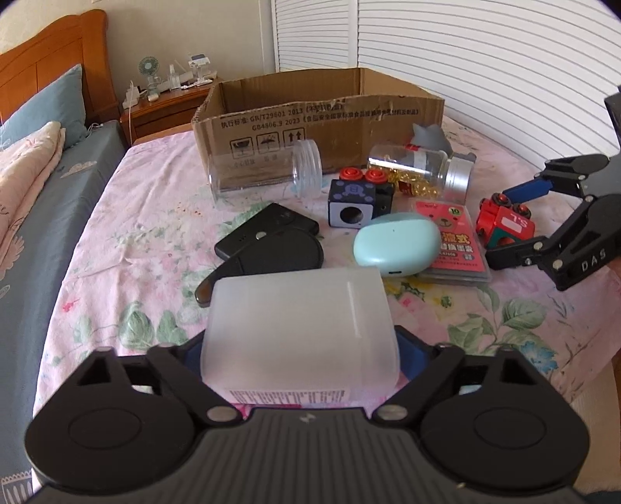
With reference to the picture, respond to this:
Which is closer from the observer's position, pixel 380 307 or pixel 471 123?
pixel 380 307

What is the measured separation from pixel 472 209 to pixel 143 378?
0.909 ft

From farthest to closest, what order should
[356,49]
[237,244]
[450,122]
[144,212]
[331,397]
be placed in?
[356,49], [450,122], [144,212], [237,244], [331,397]

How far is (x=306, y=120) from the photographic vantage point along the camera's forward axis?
238 millimetres

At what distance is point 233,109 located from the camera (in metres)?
0.42

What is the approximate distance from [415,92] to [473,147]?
0.12 m

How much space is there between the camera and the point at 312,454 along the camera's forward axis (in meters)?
0.05

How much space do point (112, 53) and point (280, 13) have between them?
84.1cm

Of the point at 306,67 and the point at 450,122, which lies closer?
the point at 450,122

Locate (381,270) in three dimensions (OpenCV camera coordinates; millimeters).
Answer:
(46, 6, 174)

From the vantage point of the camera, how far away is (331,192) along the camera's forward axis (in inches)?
8.42

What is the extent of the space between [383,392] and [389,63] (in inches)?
31.29

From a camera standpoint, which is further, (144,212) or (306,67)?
(306,67)

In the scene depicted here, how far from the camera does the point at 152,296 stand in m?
0.19

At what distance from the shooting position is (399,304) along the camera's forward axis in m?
0.17

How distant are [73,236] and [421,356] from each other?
587mm

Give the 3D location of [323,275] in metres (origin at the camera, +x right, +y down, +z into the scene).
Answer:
(0.008, 0.007, 0.131)

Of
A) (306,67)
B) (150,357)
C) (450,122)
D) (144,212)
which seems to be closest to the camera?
(150,357)

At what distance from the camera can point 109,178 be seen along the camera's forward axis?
2.284 feet

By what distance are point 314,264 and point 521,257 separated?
14.4 centimetres

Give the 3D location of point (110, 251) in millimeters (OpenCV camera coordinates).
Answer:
(-181, -9, 222)

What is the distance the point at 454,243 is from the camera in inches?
7.62

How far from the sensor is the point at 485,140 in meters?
0.35
